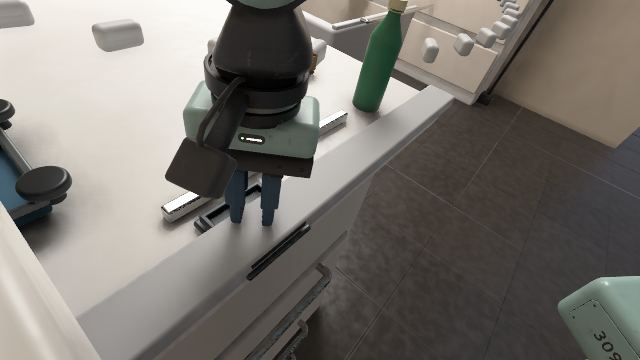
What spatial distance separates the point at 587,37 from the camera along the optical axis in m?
2.375

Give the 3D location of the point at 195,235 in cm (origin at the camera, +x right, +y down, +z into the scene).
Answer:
(-12.9, 5.8, 31.0)

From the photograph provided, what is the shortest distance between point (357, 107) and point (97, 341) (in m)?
0.467

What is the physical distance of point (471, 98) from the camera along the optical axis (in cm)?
262.8

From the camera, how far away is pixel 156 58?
54.8cm

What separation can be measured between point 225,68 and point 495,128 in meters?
2.773

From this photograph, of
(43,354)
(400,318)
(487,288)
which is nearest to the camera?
(43,354)

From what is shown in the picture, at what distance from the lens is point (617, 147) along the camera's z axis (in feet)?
8.575

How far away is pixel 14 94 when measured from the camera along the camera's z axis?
1.357ft

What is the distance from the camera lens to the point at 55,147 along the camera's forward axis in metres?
0.360

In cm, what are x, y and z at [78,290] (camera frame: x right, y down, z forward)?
(-20.6, 9.4, 25.5)

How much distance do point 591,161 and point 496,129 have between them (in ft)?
2.462

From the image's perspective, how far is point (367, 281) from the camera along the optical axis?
1300 millimetres

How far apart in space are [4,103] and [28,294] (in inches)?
14.18

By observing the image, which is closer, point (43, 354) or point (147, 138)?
point (43, 354)

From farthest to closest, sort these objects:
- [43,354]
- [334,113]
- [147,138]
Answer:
1. [334,113]
2. [147,138]
3. [43,354]

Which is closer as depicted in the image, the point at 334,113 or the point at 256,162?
the point at 256,162

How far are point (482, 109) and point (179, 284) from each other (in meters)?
2.981

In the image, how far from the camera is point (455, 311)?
127.3cm

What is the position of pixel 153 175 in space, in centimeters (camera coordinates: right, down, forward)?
(-19.8, -0.5, 35.6)

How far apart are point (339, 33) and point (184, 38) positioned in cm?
149.7

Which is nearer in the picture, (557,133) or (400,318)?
(400,318)

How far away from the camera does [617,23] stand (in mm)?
2239
